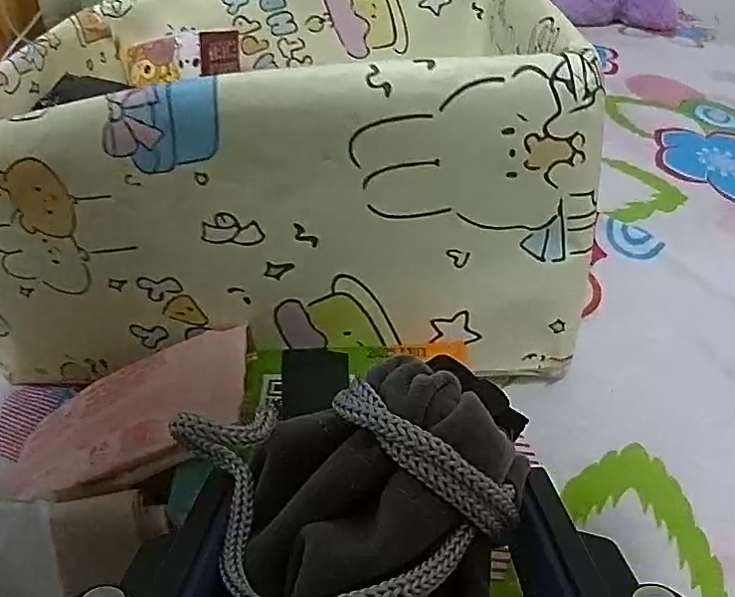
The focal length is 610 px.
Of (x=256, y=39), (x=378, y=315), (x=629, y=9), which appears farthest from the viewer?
(x=629, y=9)

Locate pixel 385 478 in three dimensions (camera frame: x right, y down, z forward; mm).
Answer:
(3, 30, 98)

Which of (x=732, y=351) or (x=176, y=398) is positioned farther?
(x=732, y=351)

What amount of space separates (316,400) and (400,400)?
5.0 centimetres

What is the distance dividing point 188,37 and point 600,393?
0.195m

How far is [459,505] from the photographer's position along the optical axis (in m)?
0.092

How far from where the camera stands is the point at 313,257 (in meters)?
0.149

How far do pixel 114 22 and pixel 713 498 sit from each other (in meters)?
0.298

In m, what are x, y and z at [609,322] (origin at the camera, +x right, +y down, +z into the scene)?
(0.081, 0.008, 0.194)

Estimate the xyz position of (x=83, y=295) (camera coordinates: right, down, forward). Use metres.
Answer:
(-0.080, -0.002, 0.159)

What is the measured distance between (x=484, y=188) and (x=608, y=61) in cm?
32.8

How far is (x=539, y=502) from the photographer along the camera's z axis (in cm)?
9.5

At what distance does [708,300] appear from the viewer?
19.7 centimetres

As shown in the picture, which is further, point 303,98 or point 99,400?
point 99,400

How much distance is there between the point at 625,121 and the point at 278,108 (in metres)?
0.256

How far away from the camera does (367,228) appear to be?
143mm

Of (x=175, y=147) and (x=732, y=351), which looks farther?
(x=732, y=351)

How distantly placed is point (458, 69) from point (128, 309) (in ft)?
0.353

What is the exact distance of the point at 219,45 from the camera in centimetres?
22.3

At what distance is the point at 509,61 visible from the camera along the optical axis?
0.384 ft

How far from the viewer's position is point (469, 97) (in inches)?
4.67

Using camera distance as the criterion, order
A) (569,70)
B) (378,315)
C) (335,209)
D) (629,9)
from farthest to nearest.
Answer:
(629,9) > (378,315) > (335,209) > (569,70)

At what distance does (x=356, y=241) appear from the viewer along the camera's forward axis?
0.145 metres
